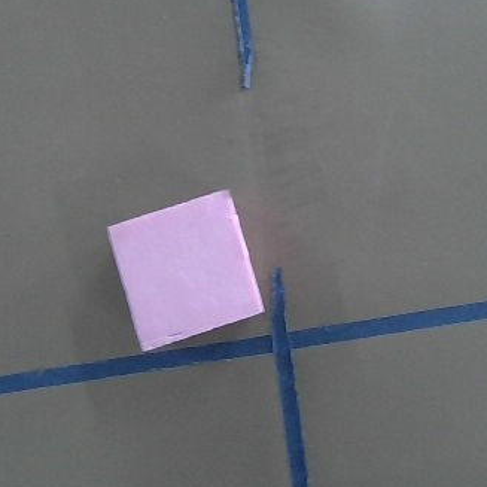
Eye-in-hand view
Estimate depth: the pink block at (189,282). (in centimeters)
32.8 centimeters
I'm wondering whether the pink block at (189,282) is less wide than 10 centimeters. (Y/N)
Y
